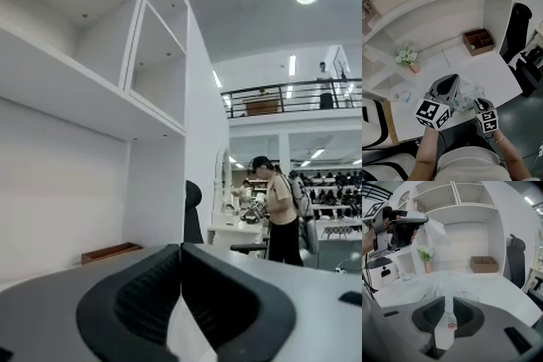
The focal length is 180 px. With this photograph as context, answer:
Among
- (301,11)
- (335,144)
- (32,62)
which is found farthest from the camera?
(335,144)

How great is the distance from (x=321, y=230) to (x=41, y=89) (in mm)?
4743

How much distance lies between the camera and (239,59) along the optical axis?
3.958m

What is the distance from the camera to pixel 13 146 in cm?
31.6

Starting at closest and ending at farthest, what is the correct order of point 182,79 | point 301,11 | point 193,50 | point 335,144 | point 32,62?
point 32,62 → point 182,79 → point 193,50 → point 301,11 → point 335,144

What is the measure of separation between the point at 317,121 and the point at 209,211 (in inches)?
140.49

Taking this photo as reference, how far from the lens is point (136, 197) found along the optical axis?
63.0cm

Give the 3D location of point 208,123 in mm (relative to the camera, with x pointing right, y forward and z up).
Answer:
(258, 1609, 535)

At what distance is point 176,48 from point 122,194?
55.8 centimetres

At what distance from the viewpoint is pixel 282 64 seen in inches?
146.69

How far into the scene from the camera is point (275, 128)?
11.973 feet

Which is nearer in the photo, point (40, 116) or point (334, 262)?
point (40, 116)

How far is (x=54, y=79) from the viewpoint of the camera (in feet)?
0.778

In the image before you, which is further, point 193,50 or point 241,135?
point 241,135

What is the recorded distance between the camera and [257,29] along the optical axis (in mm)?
3189

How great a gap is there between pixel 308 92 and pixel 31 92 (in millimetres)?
5103

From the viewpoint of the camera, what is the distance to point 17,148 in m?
0.324

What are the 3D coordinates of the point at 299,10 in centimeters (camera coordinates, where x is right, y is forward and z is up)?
(267.5, 251.2, 372.6)

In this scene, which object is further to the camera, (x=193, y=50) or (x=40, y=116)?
(x=193, y=50)

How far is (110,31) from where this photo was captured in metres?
0.330

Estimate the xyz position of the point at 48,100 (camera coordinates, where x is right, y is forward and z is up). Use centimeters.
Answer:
(-28.6, 31.0, 16.6)

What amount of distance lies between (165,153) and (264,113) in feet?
13.497

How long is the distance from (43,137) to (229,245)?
4.969ft
